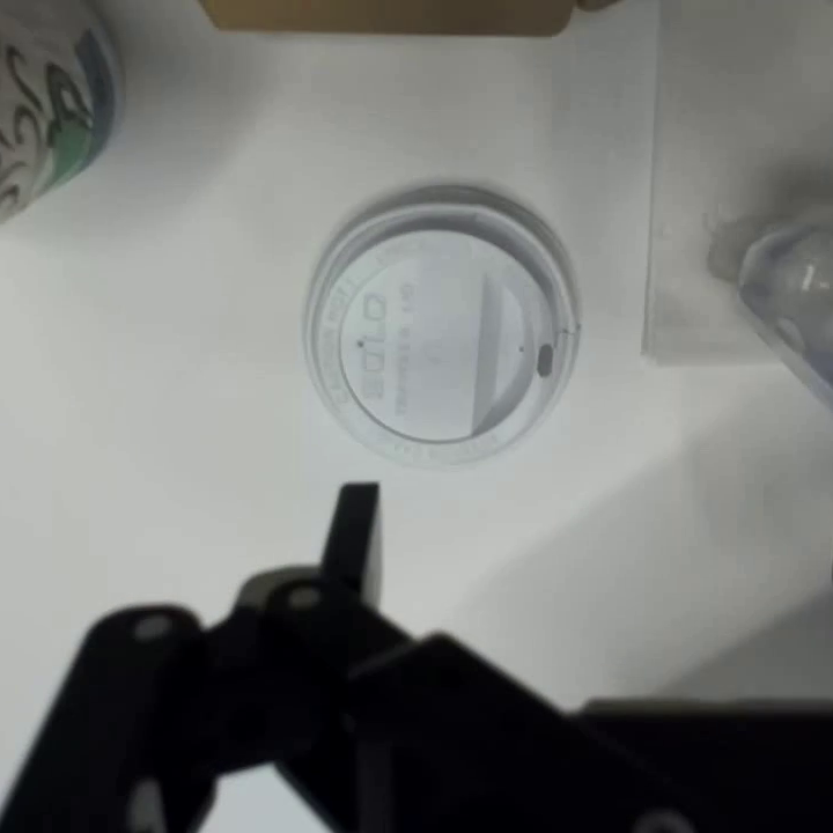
To pick up the round white cup lid, how wide is it across? Answer in cm. Reply in plain English.
The round white cup lid measures 8.9 cm across.
What's the distance from my viewpoint to the round white cup lid? Answer in cm. Reply in plain English.
From where the picture was taken, the round white cup lid is about 26.9 cm away.
